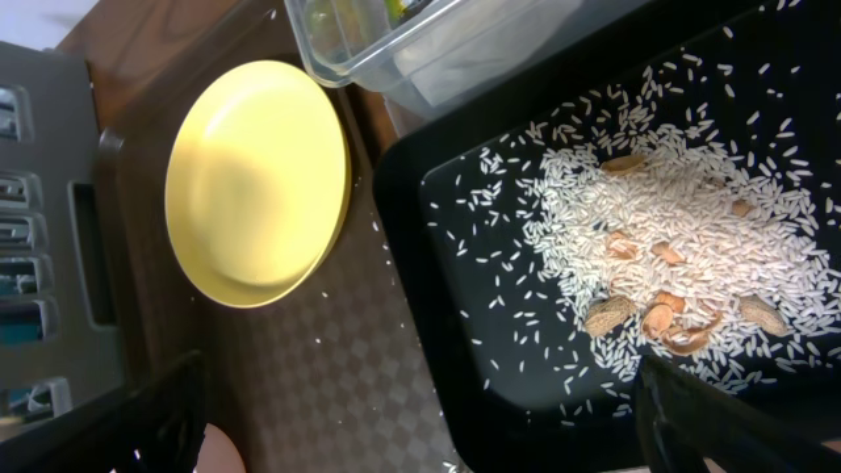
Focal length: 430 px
[request] Do we move right or left to line up with the yellow plate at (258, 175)?
A. left
B. right
[reply] A
[request] What movement along the gripper's own three axes takes its tips to the black tray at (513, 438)?
A. 5 cm to the left / 13 cm up / 10 cm forward
B. 5 cm to the right / 13 cm up / 10 cm forward
C. 5 cm to the right / 13 cm down / 10 cm forward
D. 5 cm to the left / 13 cm down / 10 cm forward
[reply] C
[request] Along the tool's pointing axis, how far past the tip is the yellow plate?
A. 13 cm
B. 25 cm
[reply] B
